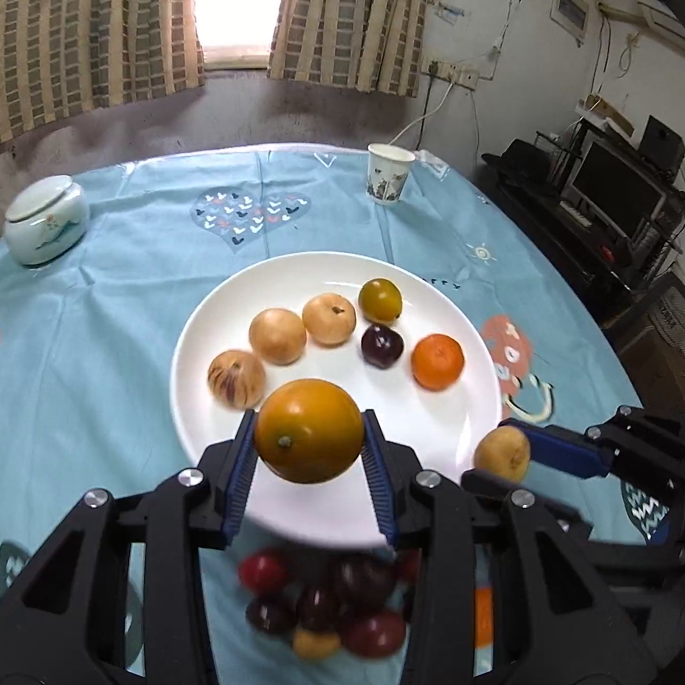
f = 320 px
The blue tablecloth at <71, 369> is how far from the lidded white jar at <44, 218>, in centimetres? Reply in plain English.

Straight-line distance, the lidded white jar at <44, 218> to the blue tablecloth at <71, 369>: 21.1 cm.

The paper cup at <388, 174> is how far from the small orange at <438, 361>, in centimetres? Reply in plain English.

Straight-line distance, the small orange at <438, 361> to the paper cup at <388, 174>: 31.1 cm.

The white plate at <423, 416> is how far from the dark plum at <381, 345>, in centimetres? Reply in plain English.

Straight-line distance, the dark plum at <381, 345> to the white plate at <423, 416>: 6.7 cm.

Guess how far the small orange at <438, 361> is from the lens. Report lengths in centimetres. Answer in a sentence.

From the viewpoint of this photo, the small orange at <438, 361> is 23.8 cm away.

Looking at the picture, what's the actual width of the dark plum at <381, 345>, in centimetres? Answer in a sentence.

Measured across, the dark plum at <381, 345> comes to 3.5 cm.

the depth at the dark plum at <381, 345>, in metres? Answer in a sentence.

In camera coordinates, the dark plum at <381, 345> has a depth of 0.253 m.

